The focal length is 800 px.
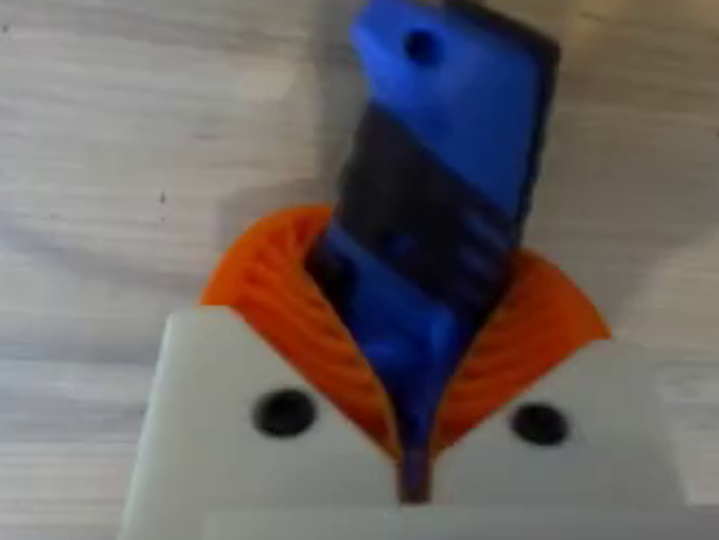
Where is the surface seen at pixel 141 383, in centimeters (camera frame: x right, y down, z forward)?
(-6.0, 3.1, 22.7)

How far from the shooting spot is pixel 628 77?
0.657 feet

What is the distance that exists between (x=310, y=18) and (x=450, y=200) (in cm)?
5.5

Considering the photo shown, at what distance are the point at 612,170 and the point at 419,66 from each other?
75 millimetres

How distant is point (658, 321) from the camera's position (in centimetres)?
24.0

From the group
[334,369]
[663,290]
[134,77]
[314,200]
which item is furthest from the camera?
[663,290]

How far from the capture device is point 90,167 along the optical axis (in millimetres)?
194

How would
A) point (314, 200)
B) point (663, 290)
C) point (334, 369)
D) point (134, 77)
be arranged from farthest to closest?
point (663, 290) > point (314, 200) > point (134, 77) > point (334, 369)

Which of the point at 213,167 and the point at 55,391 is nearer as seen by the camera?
the point at 213,167

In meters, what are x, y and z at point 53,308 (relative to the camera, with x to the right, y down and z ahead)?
(-0.079, 0.010, 0.212)

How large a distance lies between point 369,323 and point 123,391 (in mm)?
86

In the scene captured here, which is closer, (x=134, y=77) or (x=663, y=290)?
(x=134, y=77)

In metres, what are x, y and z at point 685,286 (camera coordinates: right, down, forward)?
(0.097, 0.005, 0.236)

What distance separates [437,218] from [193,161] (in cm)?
6.4

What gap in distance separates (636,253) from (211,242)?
119 mm

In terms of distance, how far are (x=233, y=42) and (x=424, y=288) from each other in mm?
72

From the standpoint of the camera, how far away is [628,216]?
0.221 m

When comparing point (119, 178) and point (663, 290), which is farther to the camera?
point (663, 290)

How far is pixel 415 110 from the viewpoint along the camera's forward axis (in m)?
0.167

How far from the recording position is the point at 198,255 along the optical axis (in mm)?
210

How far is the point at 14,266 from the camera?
0.671 feet

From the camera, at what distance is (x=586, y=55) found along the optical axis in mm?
196

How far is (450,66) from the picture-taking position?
6.47 inches
